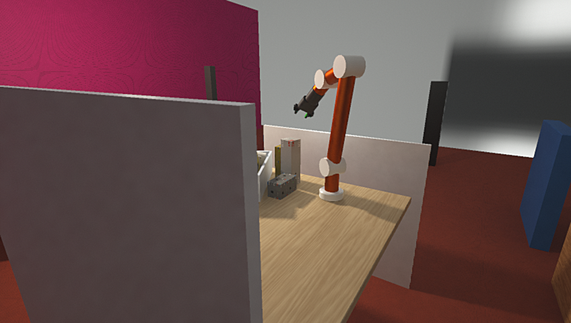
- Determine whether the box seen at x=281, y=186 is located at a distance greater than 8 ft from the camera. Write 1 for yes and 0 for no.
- 0
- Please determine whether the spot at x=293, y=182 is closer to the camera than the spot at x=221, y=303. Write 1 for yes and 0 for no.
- 0
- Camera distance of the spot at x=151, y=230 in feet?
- about 1.2 ft
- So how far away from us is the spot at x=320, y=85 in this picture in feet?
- about 4.0 ft
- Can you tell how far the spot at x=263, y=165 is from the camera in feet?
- about 4.3 ft
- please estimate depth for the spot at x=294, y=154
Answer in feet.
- about 4.4 ft
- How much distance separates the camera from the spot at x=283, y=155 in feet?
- about 4.5 ft
